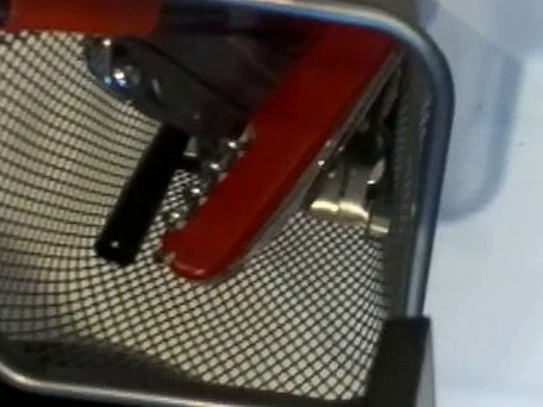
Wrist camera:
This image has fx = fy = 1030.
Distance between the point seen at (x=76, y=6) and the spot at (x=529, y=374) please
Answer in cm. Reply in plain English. The Euclidean distance from the point seen at (x=76, y=6) to the spot at (x=529, y=374) measures 20.8 centimetres.
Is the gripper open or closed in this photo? Can't tell from this view
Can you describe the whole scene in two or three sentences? The camera looks closely into a metal mesh container with a smooth rounded rim. Inside are a long red object, a slim black stick-like item and some shiny metal pieces, with part of an orange object at the top left. A pale, whitish surface shows outside the container on the right.
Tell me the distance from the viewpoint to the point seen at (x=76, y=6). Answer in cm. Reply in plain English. The range from the camera to the point seen at (x=76, y=6) is 21.6 centimetres.
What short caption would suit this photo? Looking into a mesh holder of small items
